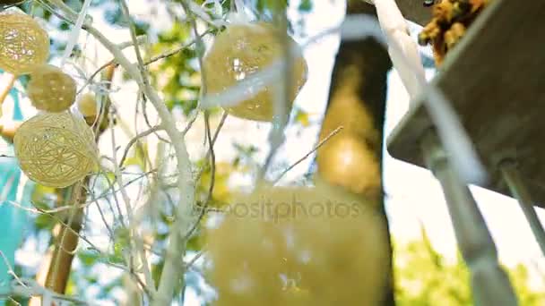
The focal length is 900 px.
The estimated width of the yellow woven ball lantern located at (247, 62) is 9.2 cm.
Looking through the camera, the bamboo pole located at (77, 219) is about 149.1 cm away.
Relative to the camera, the yellow woven ball lantern located at (247, 62) sits at a depth of 83.8 cm.
